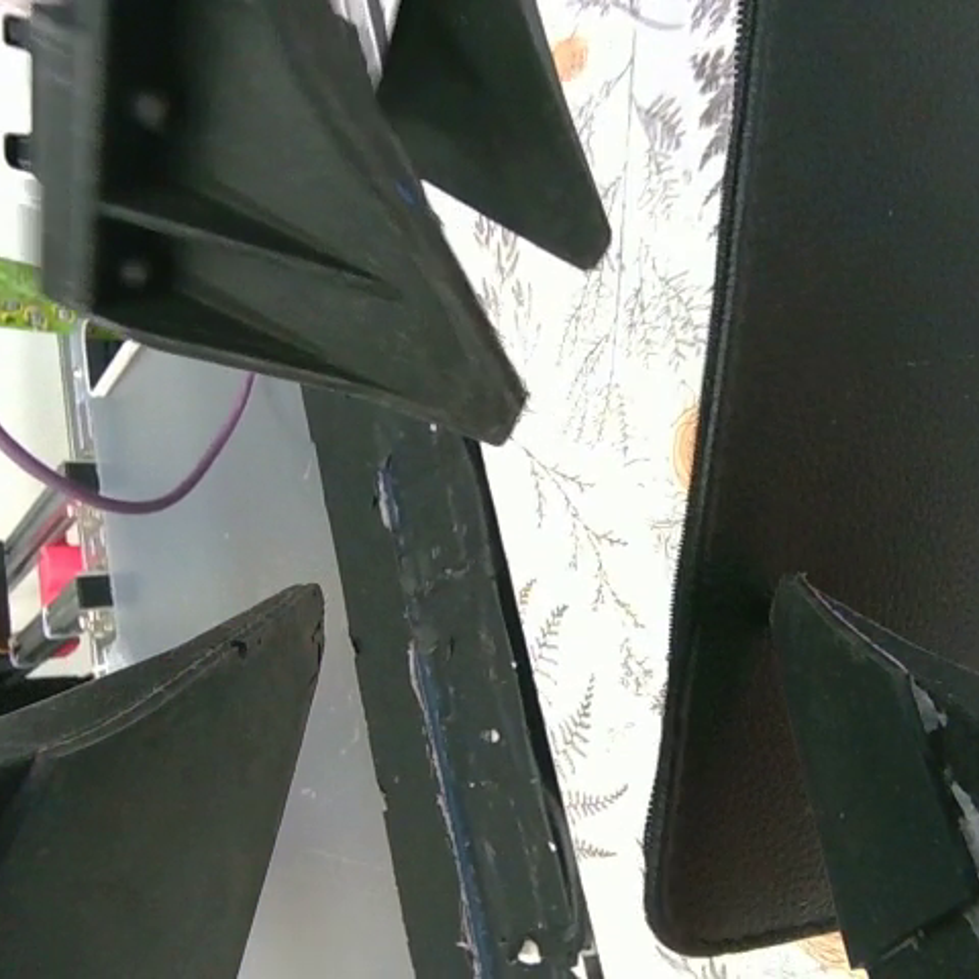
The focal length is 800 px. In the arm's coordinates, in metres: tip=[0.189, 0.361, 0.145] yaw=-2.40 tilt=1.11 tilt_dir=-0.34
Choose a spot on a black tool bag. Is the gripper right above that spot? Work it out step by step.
Black tool bag: pixel (924, 158)
Spot straight below the gripper: (844, 575)
Error right in the image ≈ 0.051 m
Error up in the image ≈ 0.086 m
Image right, in the arm's axes = (cos(yaw), sin(yaw)) = (cos(-2.40), sin(-2.40)) = (-0.737, -0.675)
Image up, in the arm's axes = (-sin(yaw), cos(yaw)) = (0.675, -0.737)
Move = error right · image right + error up · image up = 0.051 · (-0.737, -0.675) + 0.086 · (0.675, -0.737) = (0.020, -0.098) m
Target = tip + move = (0.189, 0.361) + (0.020, -0.098) = (0.209, 0.263) m
Distance to move = √(0.020² + (-0.098)²) = 0.100 m
Lined up (within 0.02 m)? 0.100 ≥ 0.02, so no
